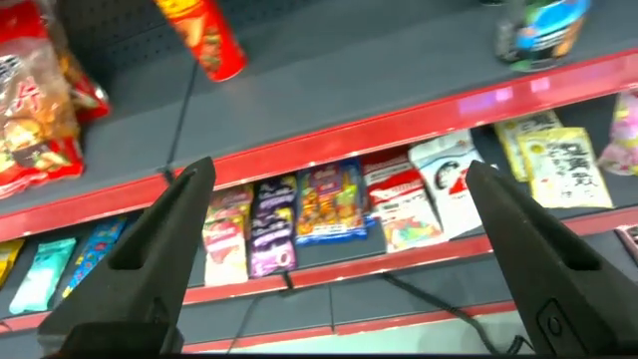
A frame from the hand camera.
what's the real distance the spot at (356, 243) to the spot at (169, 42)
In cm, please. 54.8
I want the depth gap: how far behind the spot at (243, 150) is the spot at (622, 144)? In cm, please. 20.9
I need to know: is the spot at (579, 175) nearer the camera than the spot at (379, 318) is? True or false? true
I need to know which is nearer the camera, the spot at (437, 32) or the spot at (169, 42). spot at (437, 32)
